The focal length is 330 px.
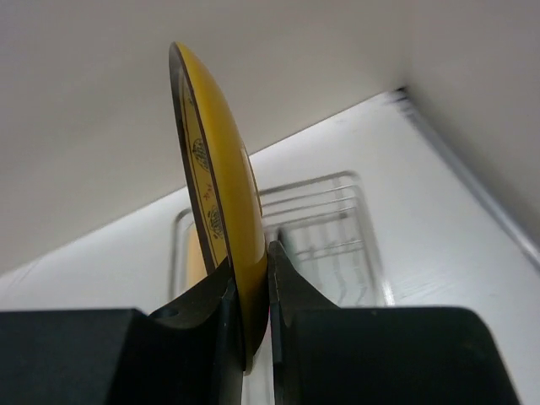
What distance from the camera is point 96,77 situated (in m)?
0.486

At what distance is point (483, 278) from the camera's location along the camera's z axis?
472mm

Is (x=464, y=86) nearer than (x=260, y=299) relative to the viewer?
No

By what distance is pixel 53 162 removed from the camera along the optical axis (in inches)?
22.69

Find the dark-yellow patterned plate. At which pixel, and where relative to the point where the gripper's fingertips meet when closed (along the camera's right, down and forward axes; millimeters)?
[215, 169], offset (-12, -30, -47)

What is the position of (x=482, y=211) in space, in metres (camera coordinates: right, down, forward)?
(0.331, 0.010, 0.519)

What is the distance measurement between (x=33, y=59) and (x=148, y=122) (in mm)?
178

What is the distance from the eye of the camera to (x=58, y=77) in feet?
1.539

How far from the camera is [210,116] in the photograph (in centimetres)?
10.8

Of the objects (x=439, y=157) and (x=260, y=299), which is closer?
(x=260, y=299)

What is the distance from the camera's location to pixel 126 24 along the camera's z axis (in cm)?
44.4

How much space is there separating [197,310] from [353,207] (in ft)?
1.738

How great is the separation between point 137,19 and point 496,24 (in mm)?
459

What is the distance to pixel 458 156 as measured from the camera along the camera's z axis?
1.936ft

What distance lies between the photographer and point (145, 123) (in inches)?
22.58

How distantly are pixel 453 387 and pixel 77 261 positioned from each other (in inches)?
31.93

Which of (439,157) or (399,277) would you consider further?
(439,157)

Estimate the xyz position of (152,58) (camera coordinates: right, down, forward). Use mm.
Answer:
(-177, -217, 490)
